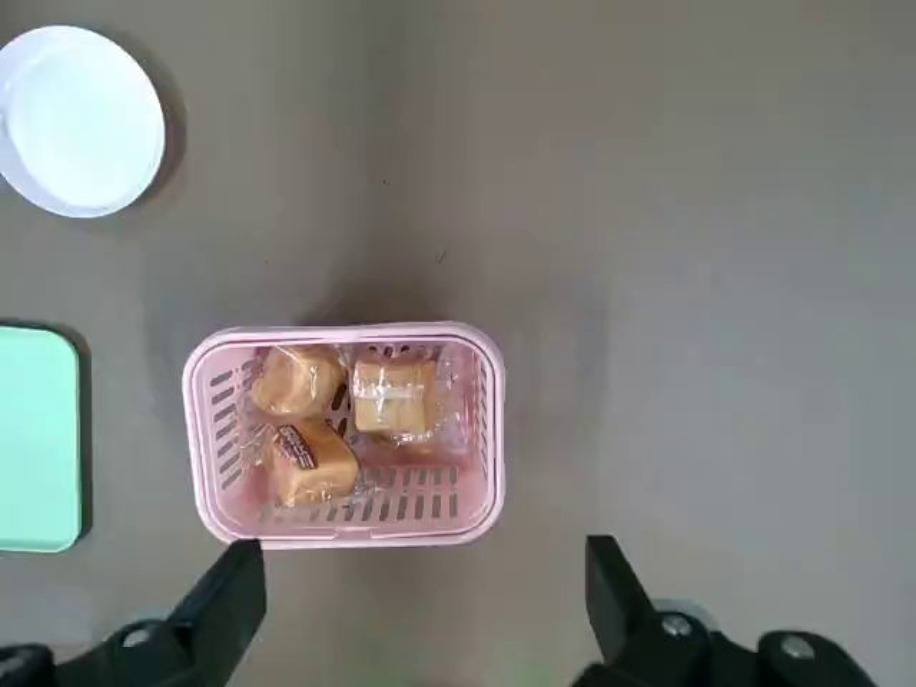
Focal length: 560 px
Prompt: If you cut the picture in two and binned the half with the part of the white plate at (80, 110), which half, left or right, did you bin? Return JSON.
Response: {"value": "left"}

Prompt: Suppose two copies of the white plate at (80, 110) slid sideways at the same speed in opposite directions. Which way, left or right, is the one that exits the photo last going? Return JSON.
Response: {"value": "right"}

